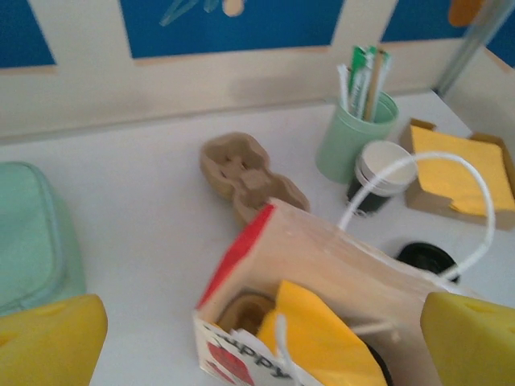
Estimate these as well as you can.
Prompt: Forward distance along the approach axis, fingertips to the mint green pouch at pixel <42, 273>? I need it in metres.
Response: 0.223 m

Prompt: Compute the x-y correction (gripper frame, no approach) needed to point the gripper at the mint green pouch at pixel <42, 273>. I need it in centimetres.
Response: 26.0 cm to the left / 17.6 cm down

